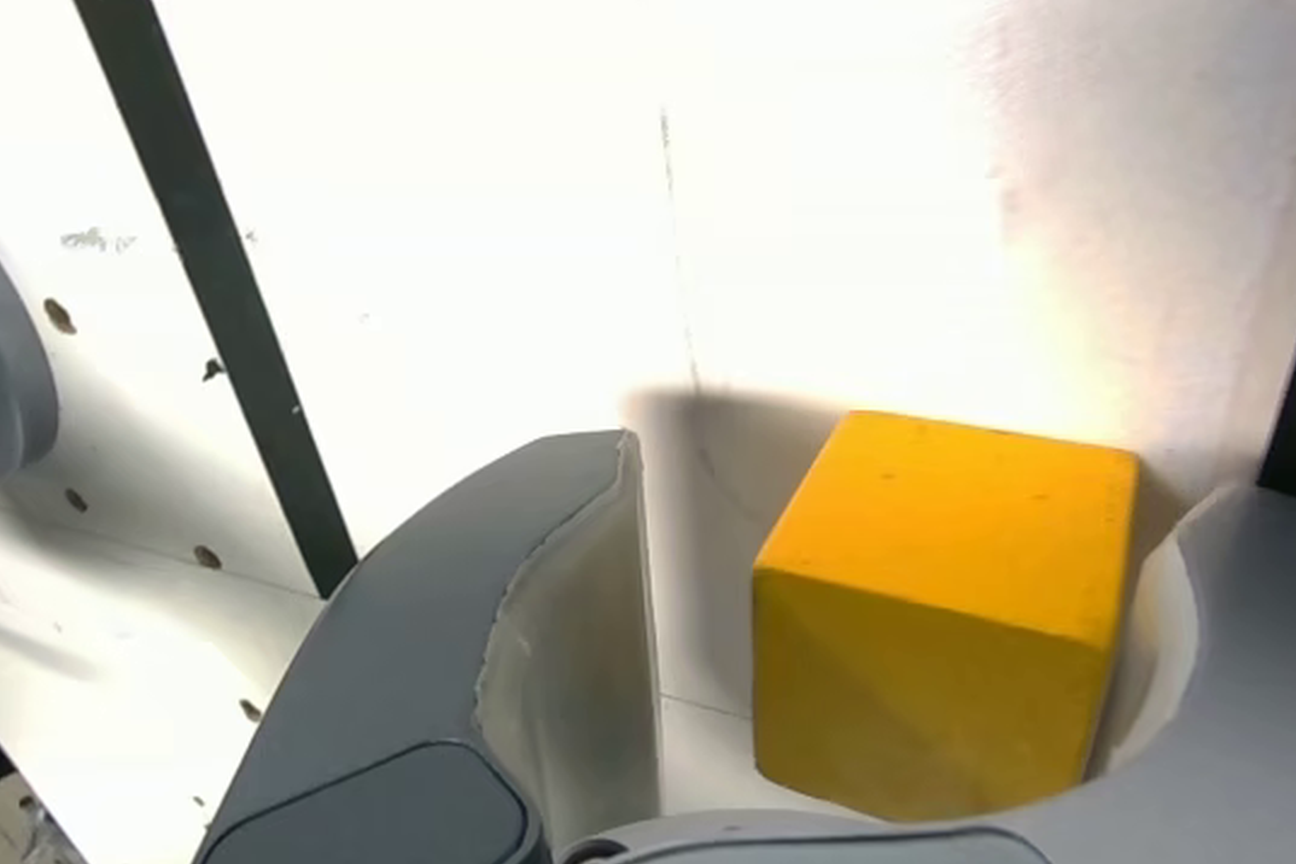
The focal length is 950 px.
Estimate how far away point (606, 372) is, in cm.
15.8
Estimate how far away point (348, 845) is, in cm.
6.9
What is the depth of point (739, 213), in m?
0.131
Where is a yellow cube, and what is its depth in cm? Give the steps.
Pixel: (940, 573)
Edges: (755, 595), (1110, 651)
Span in the image = √((1110 - 755)² + (651 - 595)²) = 359 px
Real span ≈ 3.9 cm
Distance from the camera = focal length · real span / span in the image = 950 · 3.9 / 359 = 10.3 cm
